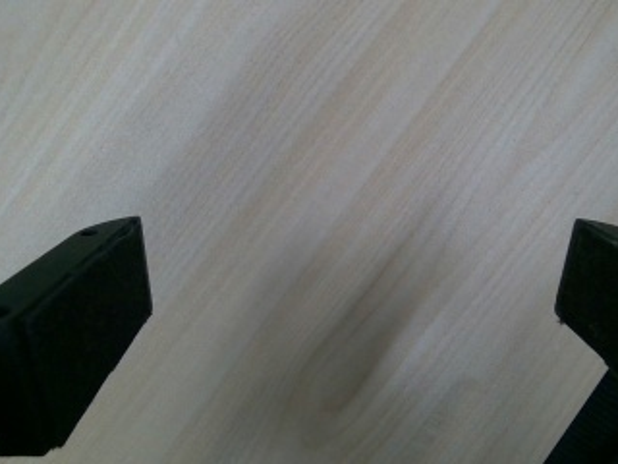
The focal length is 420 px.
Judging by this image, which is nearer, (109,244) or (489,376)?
(109,244)

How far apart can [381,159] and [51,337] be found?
11.1cm

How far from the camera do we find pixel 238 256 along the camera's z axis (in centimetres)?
14.5

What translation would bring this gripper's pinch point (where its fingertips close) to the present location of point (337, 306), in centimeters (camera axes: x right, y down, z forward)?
(-0.4, 2.3, 3.3)

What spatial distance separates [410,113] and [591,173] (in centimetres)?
6.8

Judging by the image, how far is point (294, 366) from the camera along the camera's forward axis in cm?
14.3

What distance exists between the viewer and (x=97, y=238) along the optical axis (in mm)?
82

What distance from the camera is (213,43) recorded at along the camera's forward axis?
14.6 centimetres

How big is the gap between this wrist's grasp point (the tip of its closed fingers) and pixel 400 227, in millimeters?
38

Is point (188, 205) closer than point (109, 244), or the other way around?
point (109, 244)

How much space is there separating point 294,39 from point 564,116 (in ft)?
0.326

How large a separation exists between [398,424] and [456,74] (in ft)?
0.405

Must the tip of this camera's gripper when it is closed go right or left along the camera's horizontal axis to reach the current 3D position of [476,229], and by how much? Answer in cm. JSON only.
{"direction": "right", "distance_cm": 4.4}

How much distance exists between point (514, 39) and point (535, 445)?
14.3 centimetres

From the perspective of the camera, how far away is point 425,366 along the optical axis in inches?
5.63

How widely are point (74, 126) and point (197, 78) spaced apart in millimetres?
45

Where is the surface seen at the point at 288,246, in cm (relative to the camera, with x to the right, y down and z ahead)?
(-0.7, 0.5, 14.4)

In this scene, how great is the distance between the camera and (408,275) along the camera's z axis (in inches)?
5.66

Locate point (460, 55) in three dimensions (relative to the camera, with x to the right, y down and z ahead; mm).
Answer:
(54, -62, 146)

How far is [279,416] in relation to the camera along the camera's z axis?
143 mm

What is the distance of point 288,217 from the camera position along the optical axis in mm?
145

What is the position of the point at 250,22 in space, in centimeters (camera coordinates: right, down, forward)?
(-2.0, -7.3, 14.6)

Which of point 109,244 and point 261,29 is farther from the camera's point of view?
point 261,29

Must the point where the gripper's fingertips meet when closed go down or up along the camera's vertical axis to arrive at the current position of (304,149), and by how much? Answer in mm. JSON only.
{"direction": "up", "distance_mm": 30}

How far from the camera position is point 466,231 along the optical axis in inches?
5.67
